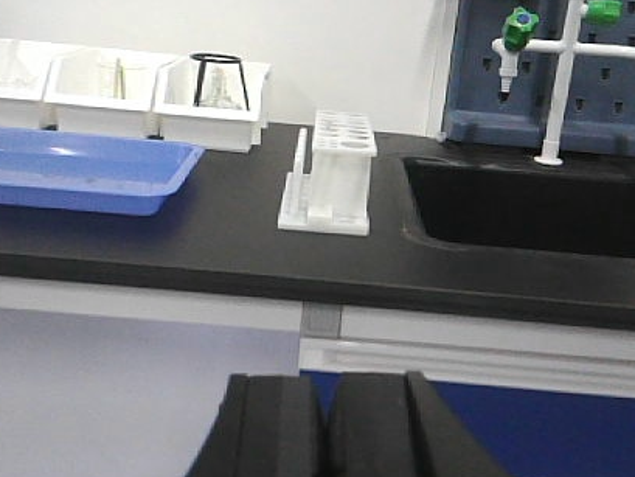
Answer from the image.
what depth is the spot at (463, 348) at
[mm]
749 mm
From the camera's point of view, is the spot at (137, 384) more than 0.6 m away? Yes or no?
yes
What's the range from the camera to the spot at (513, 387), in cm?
76.2 cm
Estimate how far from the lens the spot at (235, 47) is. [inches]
54.0 in
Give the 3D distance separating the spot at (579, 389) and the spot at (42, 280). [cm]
52.6 cm
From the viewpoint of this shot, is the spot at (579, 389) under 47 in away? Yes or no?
yes
